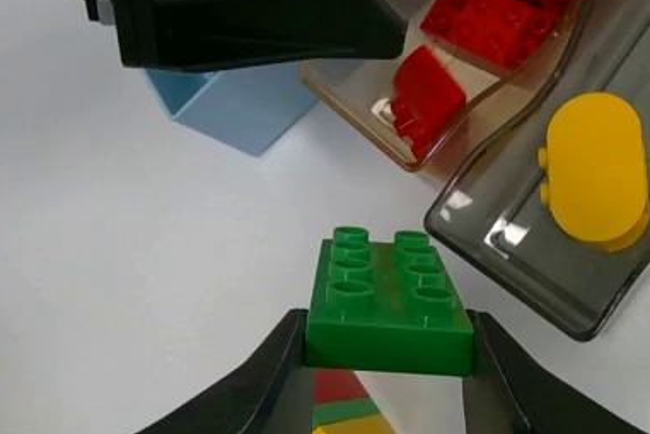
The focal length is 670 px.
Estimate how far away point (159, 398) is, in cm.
37.7
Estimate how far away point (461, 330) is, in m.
0.126
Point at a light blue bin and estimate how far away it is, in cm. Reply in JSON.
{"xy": [244, 108], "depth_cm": 33.9}
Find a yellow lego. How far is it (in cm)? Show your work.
Pixel: (592, 161)
Opposite edges: (589, 94), (597, 246)
Size in the image = √((597 − 589)² + (246 − 94)²) = 152 px
True size ≈ 6.4 cm
Depth = focal length × true size ÷ size in the image = 670 × 6.4 ÷ 152 = 28.2 cm
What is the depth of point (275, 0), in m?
0.199
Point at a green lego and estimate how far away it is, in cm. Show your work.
Pixel: (388, 313)
Opposite edges: (313, 296), (461, 305)
Size in the image = √((461 − 313)² + (305 − 296)²) = 148 px
True size ≈ 3.1 cm
Depth = focal length × true size ÷ size in the image = 670 × 3.1 ÷ 148 = 14.0 cm
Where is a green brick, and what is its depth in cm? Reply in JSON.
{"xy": [350, 409], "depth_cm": 30.3}
